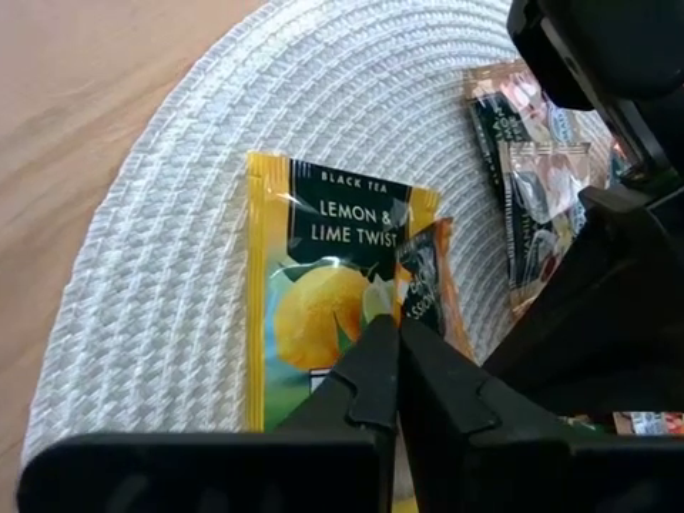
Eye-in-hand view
A string stretched from the orange packet seen at column 421, row 280 to the yellow lemon-and-lime packet seen at column 315, row 291 would measure 38 mm.
Relative to the yellow lemon-and-lime packet seen at column 315, row 291, the orange packet seen at column 421, row 280 is further back by 21 mm.
The distance separating the surface at column 254, row 204 and the surface at column 228, row 416 is roughly 53 mm.
The camera is separated from the surface at column 228, row 416 by 112 mm.
